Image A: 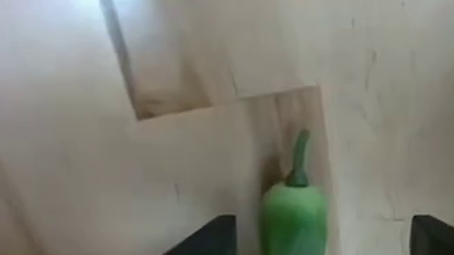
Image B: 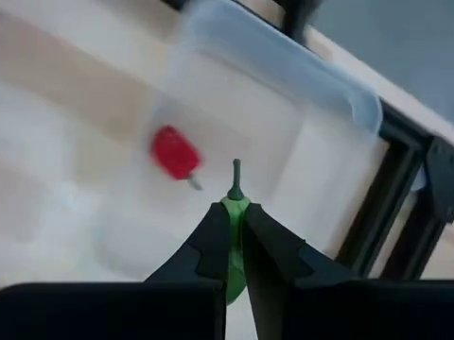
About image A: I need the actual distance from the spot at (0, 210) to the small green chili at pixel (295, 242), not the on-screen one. 7.1 cm
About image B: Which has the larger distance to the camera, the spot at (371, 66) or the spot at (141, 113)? The spot at (371, 66)
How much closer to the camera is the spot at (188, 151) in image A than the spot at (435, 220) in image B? 17.4 cm
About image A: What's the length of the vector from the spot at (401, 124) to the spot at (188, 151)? 5.4 cm
